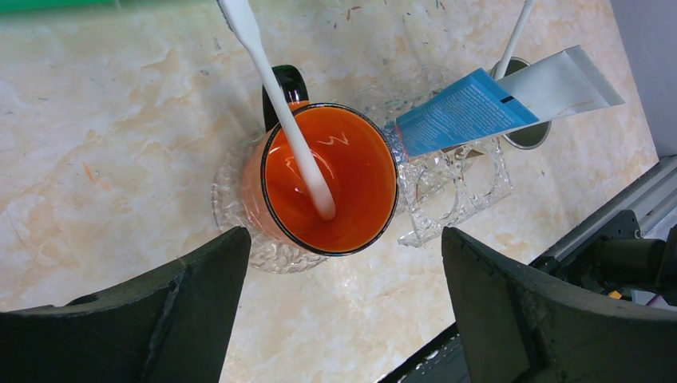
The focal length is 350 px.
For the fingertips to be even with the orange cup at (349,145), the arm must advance 9.2 centimeters.
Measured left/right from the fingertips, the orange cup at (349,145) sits 0.3 centimeters to the right.
